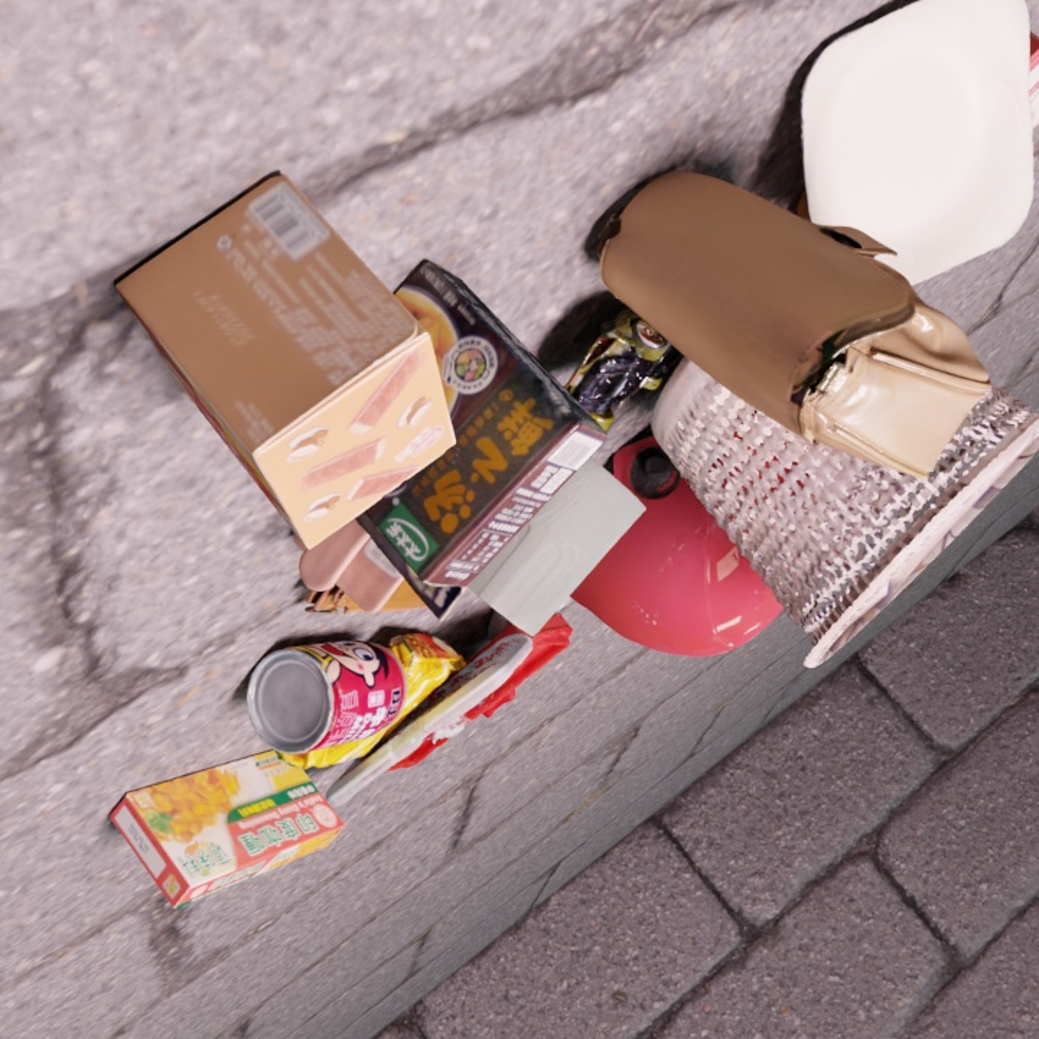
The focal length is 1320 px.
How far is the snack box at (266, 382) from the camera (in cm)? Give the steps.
Endpoints: (202, 219), (398, 486)
Actual span ≈ 12.9 cm
Apparent span = √((398 − 202)² + (486 − 219)²) = 331 px
Depth = focal length × actual span / apparent span = 1320 × 12.9 / 331 = 51.4 cm
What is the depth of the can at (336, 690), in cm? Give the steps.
Endpoints: (248, 709), (405, 678)
Actual span ≈ 10.4 cm
Apparent span = √((405 − 248)² + (709 − 678)²) = 160 px
Depth = focal length × actual span / apparent span = 1320 × 10.4 / 160 = 85.8 cm
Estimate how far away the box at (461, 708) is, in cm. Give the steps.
Endpoints: (336, 806), (527, 633)
Actual span ≈ 20.4 cm
Apparent span = √((527 − 336)² + (806 − 633)²) = 258 px
Depth = focal length × actual span / apparent span = 1320 × 20.4 / 258 = 104.4 cm
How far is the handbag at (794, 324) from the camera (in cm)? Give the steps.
Endpoints: (632, 197), (958, 431)
Actual span ≈ 21.0 cm
Apparent span = √((958 − 632)² + (431 − 197)²) = 401 px
Depth = focal length × actual span / apparent span = 1320 × 21.0 / 401 = 69.1 cm
